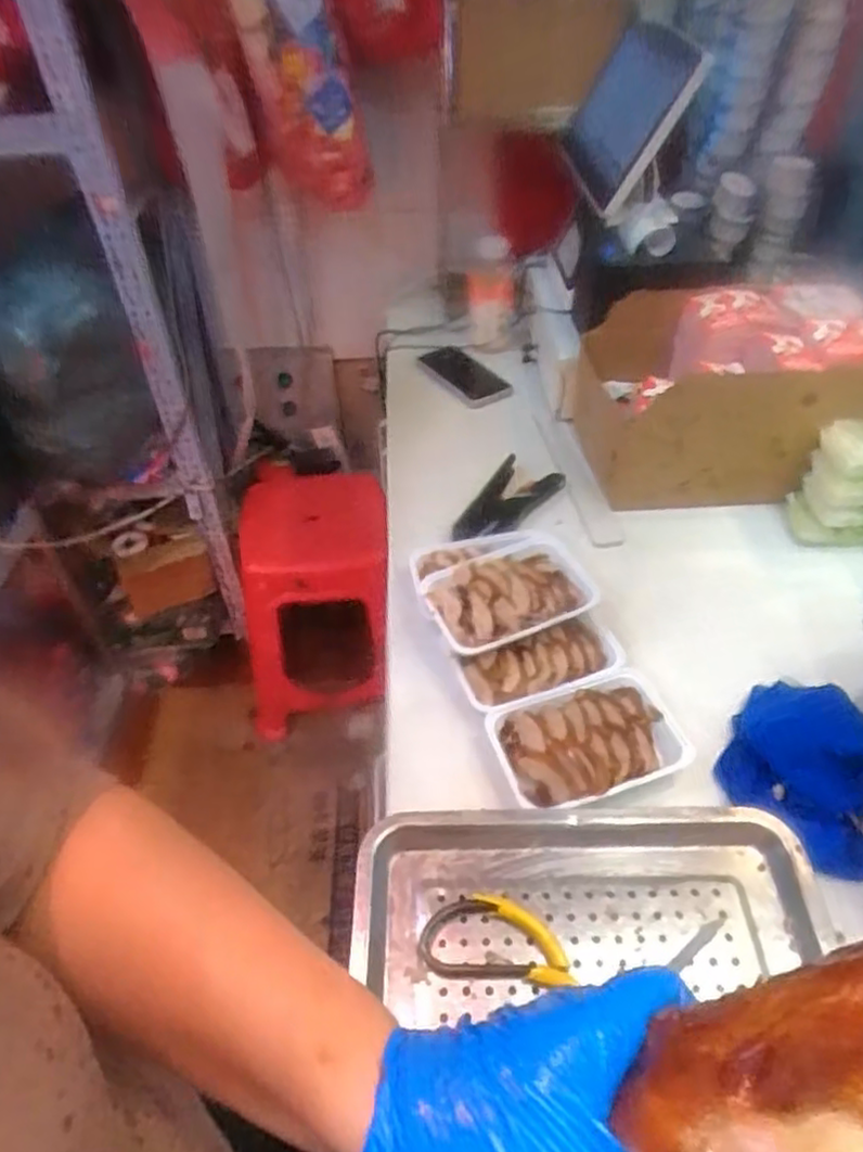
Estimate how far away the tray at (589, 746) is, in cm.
65.9
